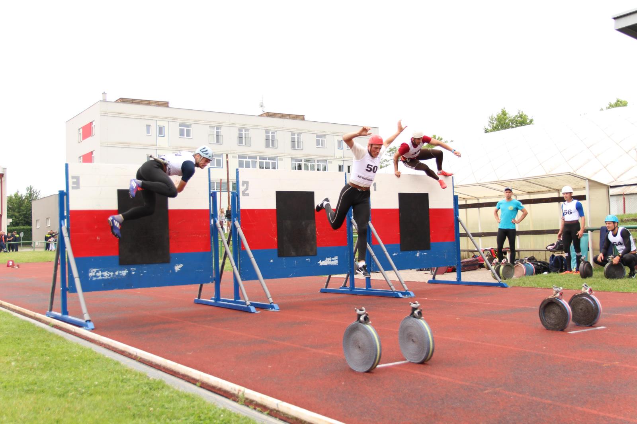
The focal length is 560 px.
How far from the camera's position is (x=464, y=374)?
500 centimetres

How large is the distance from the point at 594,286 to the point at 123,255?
29.8 feet

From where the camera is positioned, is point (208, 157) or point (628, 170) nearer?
point (208, 157)

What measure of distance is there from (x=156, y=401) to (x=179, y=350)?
7.49ft

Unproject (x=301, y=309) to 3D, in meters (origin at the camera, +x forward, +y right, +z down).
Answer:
(9.94, -0.31, 1.74)

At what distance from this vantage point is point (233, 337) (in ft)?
23.6

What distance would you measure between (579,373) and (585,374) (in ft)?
0.20

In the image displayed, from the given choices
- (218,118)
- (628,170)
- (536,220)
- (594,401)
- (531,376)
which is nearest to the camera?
(594,401)

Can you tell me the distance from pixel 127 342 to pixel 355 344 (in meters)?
3.31

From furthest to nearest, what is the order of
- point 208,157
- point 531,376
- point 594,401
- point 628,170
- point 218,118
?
point 218,118 → point 628,170 → point 208,157 → point 531,376 → point 594,401

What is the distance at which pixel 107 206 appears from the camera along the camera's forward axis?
363 inches

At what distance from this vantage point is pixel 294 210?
440 inches

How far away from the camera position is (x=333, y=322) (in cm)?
820

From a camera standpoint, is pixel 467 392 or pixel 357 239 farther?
pixel 357 239

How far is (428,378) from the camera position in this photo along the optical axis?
193 inches

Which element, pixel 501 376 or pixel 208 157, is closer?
pixel 501 376

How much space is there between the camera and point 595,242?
14.8m

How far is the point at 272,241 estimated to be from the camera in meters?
10.8

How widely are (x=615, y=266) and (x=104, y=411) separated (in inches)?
451

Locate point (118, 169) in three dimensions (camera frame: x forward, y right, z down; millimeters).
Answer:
(9414, -3386, -719)

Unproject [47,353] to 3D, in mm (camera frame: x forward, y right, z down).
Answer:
(5969, -2917, 1518)

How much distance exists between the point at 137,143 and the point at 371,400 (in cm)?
5764

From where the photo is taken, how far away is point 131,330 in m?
7.95
